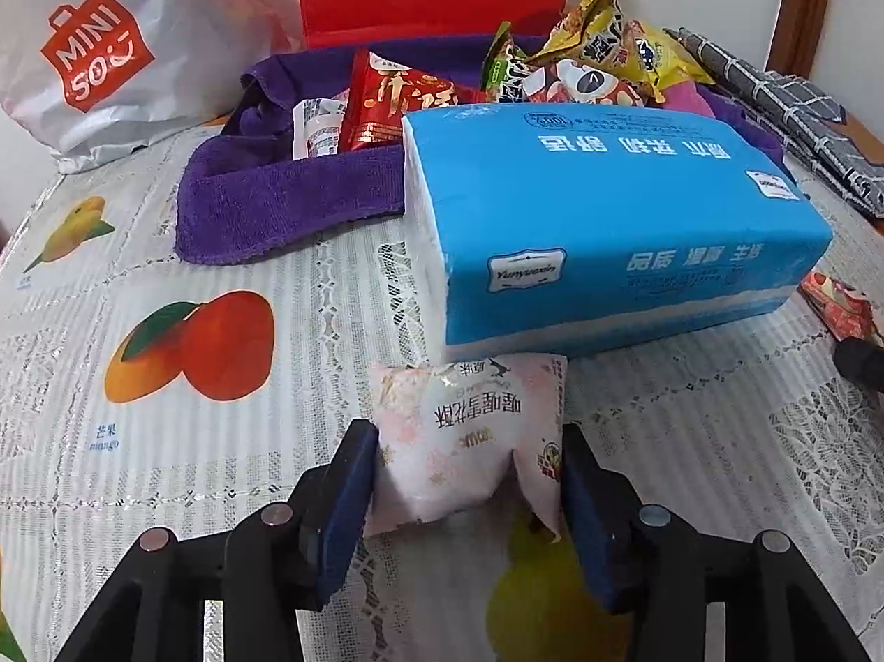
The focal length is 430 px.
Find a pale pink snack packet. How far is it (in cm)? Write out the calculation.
Pixel: (466, 439)
Edge pixels: (379, 447), (561, 443)
Size in pixels = sqrt((561 - 379)^2 + (447 - 443)^2) = 182 px
Actual size: about 4.6 cm
Depth = focal length * actual size / size in pixels = 430 * 4.6 / 182 = 10.9 cm
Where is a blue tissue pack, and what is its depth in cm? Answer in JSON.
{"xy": [602, 228], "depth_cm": 10.3}
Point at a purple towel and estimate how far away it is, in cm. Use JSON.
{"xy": [276, 196], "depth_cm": 15.7}
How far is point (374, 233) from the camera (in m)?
0.184
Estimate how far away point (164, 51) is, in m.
0.209
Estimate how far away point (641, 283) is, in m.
0.115
